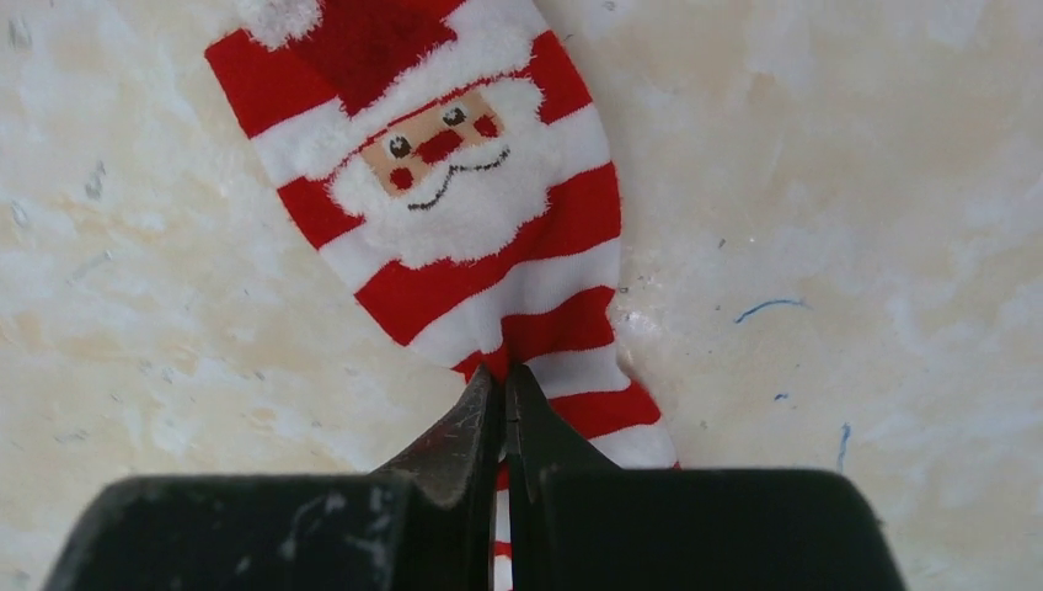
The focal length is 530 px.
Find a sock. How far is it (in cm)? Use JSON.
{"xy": [411, 101], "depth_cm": 12.9}
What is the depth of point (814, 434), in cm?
15.7
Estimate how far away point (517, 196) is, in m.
0.133
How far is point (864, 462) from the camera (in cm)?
15.9
